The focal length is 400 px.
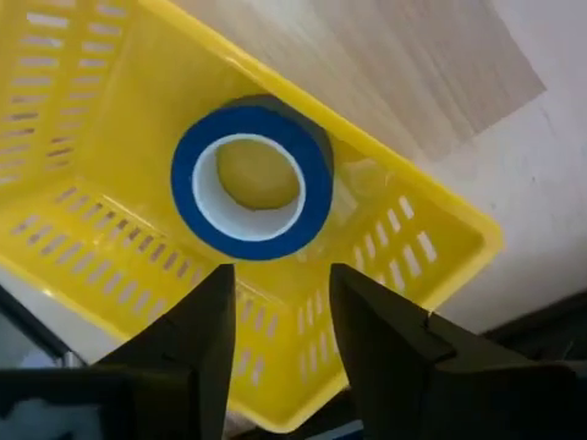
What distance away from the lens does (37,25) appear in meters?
0.114

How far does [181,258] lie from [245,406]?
73 millimetres

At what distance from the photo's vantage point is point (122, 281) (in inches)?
6.44

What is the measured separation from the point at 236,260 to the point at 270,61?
92mm

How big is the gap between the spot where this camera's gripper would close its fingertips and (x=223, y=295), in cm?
3.1

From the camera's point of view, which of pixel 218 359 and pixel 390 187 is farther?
pixel 390 187

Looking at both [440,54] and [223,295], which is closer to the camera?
[223,295]

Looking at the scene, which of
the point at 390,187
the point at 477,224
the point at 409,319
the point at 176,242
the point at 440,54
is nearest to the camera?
the point at 409,319

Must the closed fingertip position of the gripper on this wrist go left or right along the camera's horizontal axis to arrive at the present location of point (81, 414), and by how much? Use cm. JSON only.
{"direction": "left", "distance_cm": 1.7}

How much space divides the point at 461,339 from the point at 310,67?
0.382ft

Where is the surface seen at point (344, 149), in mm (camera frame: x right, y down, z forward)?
(20, -28, 163)

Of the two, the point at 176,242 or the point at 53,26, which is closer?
the point at 53,26

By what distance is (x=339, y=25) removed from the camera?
0.145 metres

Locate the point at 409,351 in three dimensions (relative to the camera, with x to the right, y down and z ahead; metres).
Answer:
(0.018, 0.021, 0.066)

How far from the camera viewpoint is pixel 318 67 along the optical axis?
5.99 inches

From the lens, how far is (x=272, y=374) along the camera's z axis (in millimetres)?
179

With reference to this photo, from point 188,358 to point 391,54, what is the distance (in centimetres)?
13.1

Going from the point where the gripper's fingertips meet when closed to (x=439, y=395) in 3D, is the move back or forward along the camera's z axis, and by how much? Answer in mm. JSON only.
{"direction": "back", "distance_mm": 51}

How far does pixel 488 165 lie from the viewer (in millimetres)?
162

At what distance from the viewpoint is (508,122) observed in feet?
0.506

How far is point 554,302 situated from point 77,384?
0.675 ft

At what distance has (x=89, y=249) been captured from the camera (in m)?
0.164

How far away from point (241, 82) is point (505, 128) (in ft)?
0.332

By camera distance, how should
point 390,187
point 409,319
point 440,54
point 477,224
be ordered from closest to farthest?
point 409,319, point 477,224, point 440,54, point 390,187

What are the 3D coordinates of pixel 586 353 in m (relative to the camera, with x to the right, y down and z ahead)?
(0.133, 0.061, 0.194)

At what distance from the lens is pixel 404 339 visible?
6.8 centimetres

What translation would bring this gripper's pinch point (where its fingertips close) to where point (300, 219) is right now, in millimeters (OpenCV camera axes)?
(3, -19, 46)
